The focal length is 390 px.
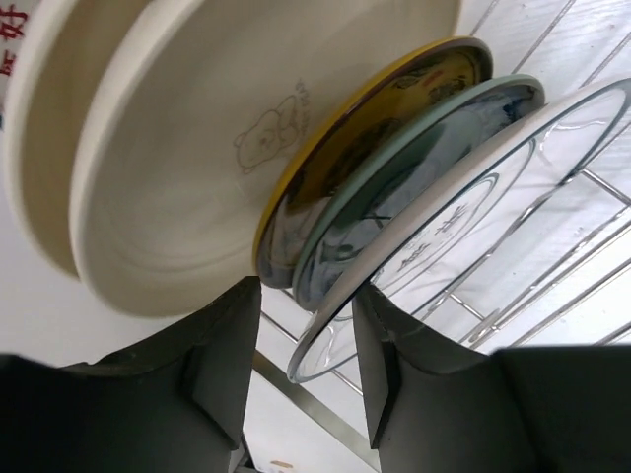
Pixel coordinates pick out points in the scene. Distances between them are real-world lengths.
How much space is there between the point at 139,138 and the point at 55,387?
9.8cm

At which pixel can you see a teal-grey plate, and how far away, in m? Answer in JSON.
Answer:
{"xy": [434, 138], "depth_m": 0.127}

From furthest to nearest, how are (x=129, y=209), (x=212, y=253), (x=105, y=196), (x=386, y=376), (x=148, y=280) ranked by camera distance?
(x=212, y=253) → (x=148, y=280) → (x=129, y=209) → (x=105, y=196) → (x=386, y=376)

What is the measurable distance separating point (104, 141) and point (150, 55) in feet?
0.08

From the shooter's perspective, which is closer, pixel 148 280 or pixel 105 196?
pixel 105 196

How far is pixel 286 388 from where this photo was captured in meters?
0.41

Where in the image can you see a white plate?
(493, 187)

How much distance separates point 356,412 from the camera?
0.38 m

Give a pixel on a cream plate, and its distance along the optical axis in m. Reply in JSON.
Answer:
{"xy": [187, 177], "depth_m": 0.157}

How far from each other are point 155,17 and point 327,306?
9.3cm

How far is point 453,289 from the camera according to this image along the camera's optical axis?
11.18 inches

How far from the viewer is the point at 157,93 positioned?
112 millimetres

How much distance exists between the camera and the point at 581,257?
0.24m

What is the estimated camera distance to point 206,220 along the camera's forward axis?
0.616 feet

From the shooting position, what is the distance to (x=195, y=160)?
153 millimetres

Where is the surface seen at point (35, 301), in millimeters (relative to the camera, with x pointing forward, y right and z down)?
(343, -254, 53)

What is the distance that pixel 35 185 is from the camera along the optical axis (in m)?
0.11

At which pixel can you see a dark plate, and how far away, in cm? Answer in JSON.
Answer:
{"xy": [424, 84], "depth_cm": 13.9}

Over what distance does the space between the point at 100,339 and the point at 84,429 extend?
1.351ft

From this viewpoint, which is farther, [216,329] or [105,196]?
[105,196]

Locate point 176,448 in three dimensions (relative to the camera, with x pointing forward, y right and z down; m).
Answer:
(0.067, -0.025, 0.036)
